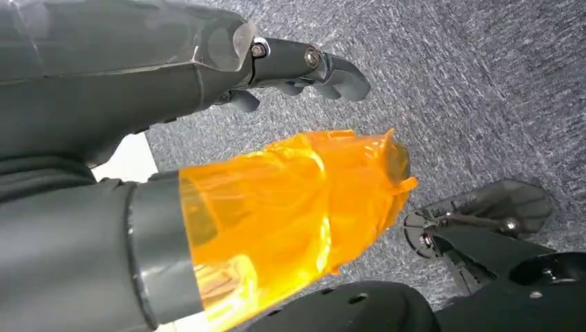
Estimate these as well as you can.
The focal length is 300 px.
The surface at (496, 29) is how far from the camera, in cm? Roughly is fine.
48 cm
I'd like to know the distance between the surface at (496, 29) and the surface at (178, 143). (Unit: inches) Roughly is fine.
37 in
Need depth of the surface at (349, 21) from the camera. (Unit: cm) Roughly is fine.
62 cm
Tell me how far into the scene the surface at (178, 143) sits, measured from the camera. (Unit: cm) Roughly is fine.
103 cm
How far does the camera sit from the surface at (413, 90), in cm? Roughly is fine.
56 cm
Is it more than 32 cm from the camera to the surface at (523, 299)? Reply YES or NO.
NO
